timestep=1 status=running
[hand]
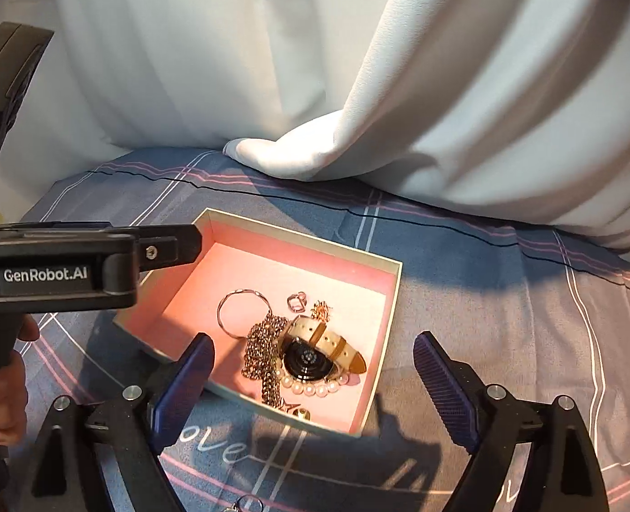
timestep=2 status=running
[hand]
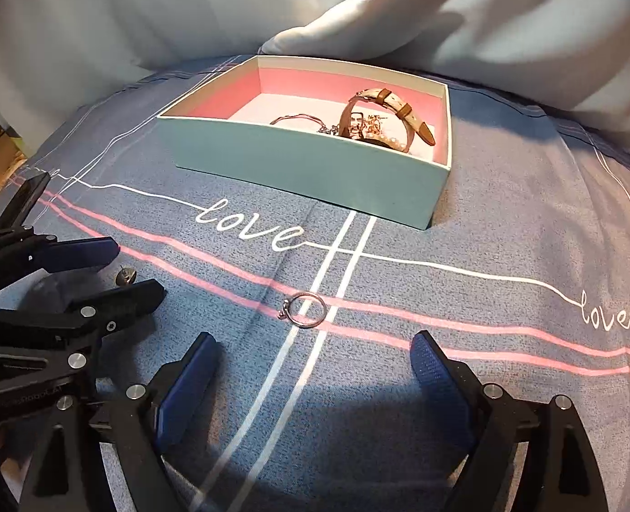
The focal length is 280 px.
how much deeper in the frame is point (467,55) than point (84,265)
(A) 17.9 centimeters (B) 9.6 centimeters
(B) 9.6 centimeters
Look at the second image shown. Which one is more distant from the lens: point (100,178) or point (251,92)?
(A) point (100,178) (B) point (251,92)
(B) point (251,92)
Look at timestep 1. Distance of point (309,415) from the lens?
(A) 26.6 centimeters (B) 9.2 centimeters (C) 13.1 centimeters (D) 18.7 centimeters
(D) 18.7 centimeters
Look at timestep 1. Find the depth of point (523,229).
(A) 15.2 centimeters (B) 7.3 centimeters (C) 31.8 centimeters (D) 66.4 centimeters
(C) 31.8 centimeters
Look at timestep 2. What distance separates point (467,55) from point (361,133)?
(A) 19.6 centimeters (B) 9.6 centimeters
(A) 19.6 centimeters
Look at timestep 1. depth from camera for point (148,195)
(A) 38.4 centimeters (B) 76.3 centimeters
(A) 38.4 centimeters
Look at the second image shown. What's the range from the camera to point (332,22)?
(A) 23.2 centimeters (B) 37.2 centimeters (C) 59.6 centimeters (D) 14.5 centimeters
(A) 23.2 centimeters
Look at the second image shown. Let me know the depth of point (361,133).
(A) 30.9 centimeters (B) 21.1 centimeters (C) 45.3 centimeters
(B) 21.1 centimeters
